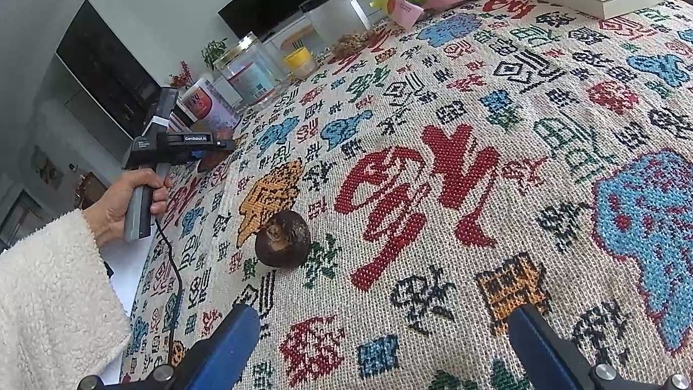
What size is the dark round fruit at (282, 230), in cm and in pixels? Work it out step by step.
True span ~ 4.0 cm
Endpoints: (282, 210), (282, 267)
Apparent span = 267 - 210 = 57 px
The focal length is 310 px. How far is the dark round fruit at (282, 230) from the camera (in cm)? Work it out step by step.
Depth = focal length * true span / apparent span = 310 * 4.0 / 57 = 21.8 cm
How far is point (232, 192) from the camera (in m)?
0.347
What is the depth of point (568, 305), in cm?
11.5
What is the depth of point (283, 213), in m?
0.215
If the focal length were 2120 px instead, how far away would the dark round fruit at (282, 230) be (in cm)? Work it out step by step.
Depth = focal length * true span / apparent span = 2120 * 4.0 / 57 = 148.8 cm
